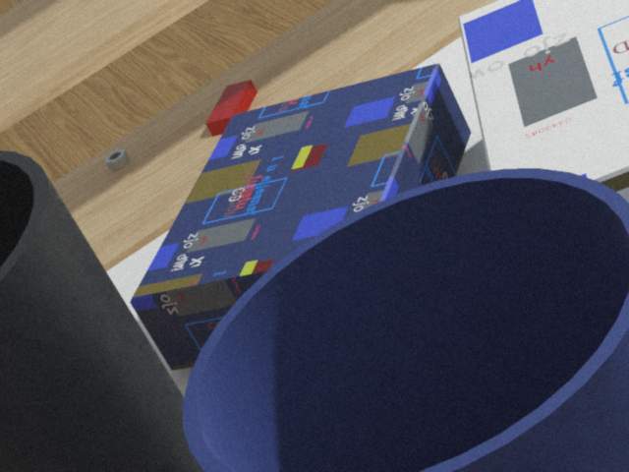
The camera sees the box located at (292, 193) at a depth of 18.3 in.
The estimated depth of the spot at (166, 160) from the camera is 61.2 in.
The distance from the camera to the spot at (196, 199) exceeds that to the spot at (612, 389) by 8.6 in.
